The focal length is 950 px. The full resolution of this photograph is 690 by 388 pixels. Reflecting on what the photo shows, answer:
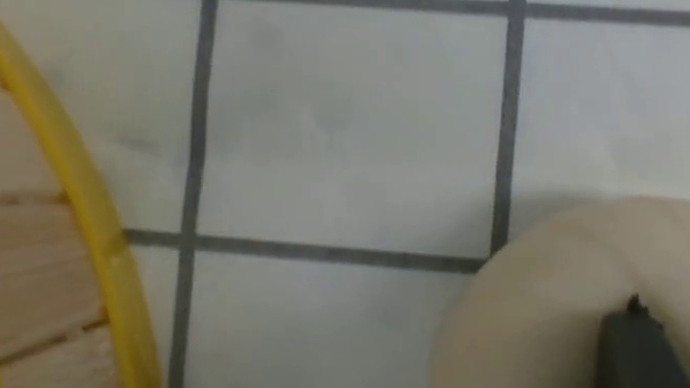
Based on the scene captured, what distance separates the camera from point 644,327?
106 mm

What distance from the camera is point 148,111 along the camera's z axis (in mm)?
152

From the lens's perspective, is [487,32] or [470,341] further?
[487,32]

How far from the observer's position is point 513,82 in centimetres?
14.5

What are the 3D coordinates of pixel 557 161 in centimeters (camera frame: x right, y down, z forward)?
(3.2, -0.5, 14.4)

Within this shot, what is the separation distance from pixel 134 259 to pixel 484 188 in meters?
0.06

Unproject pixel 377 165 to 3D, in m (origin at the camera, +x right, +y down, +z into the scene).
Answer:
(0.005, -0.004, 0.147)

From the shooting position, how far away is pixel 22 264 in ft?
0.38

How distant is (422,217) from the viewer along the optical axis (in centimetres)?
14.6

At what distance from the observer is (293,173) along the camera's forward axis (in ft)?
0.49

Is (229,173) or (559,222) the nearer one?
(559,222)

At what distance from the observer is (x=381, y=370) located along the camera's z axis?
146 millimetres

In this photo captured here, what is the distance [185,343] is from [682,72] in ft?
0.28

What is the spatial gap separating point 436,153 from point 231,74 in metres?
0.04

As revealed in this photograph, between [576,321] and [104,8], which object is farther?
[104,8]

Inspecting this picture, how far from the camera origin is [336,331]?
14.7cm

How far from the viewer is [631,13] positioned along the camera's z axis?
0.469 ft

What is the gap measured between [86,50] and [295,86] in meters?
0.04

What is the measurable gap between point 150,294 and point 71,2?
0.05 meters

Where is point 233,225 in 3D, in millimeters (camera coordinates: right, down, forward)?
(-17, 5, 149)
